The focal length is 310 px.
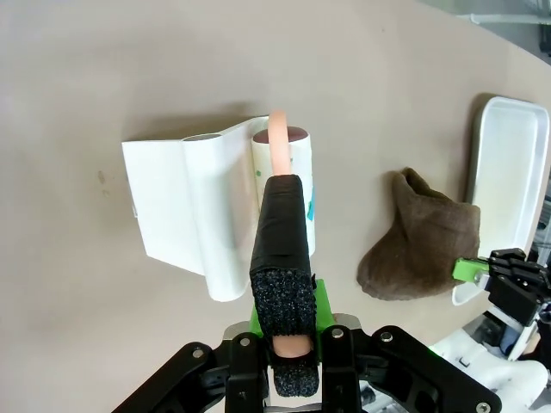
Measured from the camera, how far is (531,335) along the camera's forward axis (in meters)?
1.644

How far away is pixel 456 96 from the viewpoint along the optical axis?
347 mm

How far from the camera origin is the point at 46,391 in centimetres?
26.5

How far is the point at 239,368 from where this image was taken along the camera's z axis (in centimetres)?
9.2

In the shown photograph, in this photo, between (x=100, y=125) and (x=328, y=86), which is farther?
(x=328, y=86)

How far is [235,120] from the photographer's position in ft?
0.833

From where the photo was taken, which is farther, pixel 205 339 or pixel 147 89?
pixel 205 339

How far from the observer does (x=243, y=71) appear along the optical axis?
0.240m

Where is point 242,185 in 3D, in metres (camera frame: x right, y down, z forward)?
(-0.024, -0.023, 0.193)

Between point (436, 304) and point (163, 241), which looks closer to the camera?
point (163, 241)

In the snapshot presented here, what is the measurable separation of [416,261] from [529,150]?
442mm

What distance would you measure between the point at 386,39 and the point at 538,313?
1.025 feet

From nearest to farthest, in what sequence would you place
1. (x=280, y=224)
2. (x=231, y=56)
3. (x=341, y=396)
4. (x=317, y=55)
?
(x=341, y=396)
(x=280, y=224)
(x=231, y=56)
(x=317, y=55)

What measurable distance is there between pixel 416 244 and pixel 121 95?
314 millimetres

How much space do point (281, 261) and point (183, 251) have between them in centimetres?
14.6

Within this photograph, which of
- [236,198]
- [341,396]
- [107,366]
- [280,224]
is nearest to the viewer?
[341,396]

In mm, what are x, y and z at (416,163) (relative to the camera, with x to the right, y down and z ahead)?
(167, -74, 357)

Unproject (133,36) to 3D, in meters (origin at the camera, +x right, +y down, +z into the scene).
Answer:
(-0.115, -0.145, 0.194)

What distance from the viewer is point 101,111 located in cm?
20.6

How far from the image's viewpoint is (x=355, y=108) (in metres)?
0.296

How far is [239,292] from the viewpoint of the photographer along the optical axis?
20.8 centimetres

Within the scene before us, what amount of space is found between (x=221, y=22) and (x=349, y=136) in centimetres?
16.6

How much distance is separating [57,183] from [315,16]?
270mm
